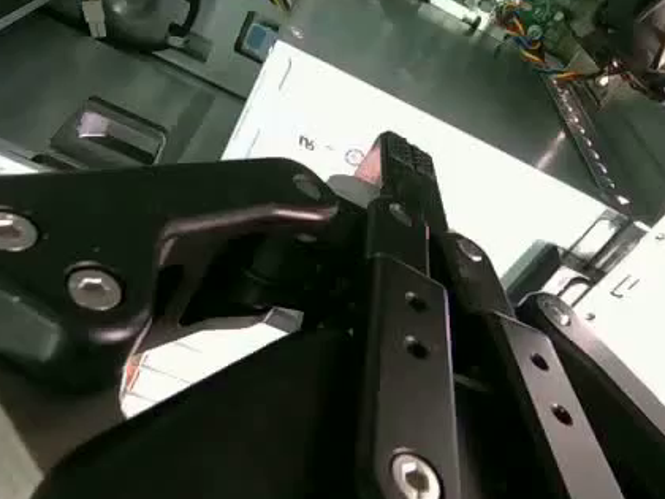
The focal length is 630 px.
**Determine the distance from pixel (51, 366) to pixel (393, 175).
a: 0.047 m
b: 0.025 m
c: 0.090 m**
c

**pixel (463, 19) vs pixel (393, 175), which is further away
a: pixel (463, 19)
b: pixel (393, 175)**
a

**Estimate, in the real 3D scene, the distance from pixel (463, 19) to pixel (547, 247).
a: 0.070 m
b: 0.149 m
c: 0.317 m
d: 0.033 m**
b

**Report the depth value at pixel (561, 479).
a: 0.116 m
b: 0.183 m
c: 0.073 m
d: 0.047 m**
c

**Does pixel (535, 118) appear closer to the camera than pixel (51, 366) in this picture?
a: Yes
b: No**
b

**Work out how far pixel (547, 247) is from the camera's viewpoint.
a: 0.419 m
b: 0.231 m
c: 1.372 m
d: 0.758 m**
b

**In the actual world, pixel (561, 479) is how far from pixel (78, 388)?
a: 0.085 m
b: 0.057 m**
b

